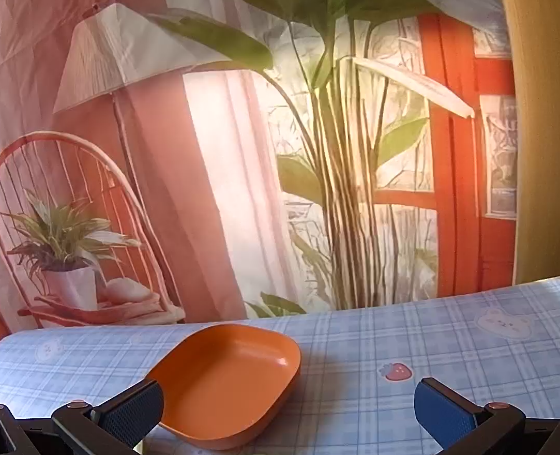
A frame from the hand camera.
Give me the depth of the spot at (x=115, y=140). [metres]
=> 0.502
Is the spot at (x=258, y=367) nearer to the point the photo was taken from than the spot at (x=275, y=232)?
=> Yes.
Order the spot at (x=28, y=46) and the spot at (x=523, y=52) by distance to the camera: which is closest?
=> spot at (x=523, y=52)
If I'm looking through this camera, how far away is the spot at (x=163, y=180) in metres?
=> 0.514
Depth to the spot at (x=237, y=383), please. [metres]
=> 0.359
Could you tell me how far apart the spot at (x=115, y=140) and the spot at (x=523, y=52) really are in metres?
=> 0.538
